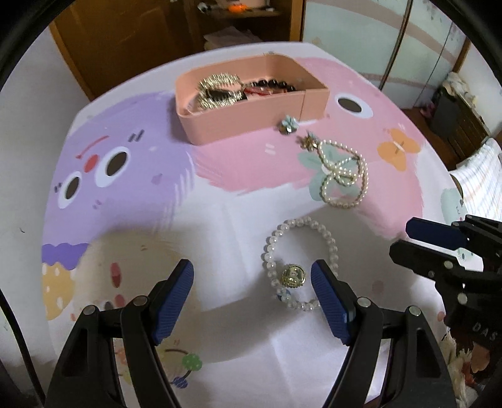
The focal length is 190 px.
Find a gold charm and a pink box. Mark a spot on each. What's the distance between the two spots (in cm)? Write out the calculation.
Gold charm: pixel (293, 275), depth ≈ 15.1 cm
Pink box: pixel (248, 119), depth ≈ 19.9 cm
Offset in the image plane ≈ 16.1 cm
Depth offset = 19.9 - 15.1 = 4.8 cm
Distance = sqrt(offset in the image plane^2 + depth offset^2) = sqrt(16.1^2 + 4.8^2) = 16.8 cm
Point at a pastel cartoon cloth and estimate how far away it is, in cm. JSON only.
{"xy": [235, 163], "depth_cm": 20.0}
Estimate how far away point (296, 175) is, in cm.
19.1
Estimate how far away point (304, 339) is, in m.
0.129
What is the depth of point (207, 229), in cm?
17.2
